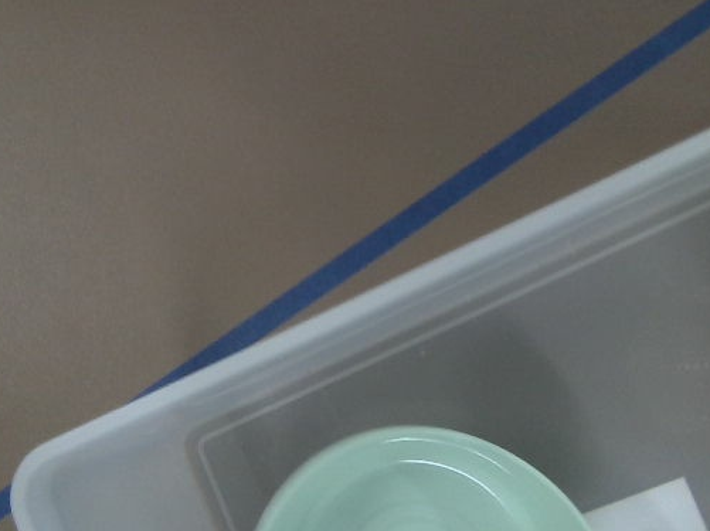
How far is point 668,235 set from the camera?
25.6cm

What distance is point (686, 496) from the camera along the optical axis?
0.245m

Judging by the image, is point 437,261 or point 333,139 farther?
point 333,139

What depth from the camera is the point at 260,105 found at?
0.914 feet

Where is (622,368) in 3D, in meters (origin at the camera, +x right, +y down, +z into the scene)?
(0.101, 0.039, 0.252)

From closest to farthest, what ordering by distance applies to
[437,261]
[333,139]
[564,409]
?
[437,261] < [564,409] < [333,139]

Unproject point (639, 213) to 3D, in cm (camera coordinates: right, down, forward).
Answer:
(10.8, -2.0, 25.7)

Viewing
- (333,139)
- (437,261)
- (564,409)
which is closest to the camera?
(437,261)

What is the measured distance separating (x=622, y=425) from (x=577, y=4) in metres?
0.166

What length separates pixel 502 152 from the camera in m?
0.268

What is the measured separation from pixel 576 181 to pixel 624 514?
12.7 cm

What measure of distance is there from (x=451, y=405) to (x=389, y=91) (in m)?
0.129

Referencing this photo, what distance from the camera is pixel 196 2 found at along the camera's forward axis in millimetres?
286

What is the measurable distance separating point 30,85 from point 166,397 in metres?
0.194

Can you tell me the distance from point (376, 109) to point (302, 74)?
3.5 cm

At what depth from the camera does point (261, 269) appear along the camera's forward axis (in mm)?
271

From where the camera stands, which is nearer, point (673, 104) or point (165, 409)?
point (165, 409)

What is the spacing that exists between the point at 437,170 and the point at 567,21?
78mm

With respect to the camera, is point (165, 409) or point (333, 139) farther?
point (333, 139)

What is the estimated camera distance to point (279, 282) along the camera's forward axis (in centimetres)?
27.0

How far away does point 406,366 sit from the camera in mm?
259

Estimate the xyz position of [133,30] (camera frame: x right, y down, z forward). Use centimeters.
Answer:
(-9.7, -10.3, 28.8)

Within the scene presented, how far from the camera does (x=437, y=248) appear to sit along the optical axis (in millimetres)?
266
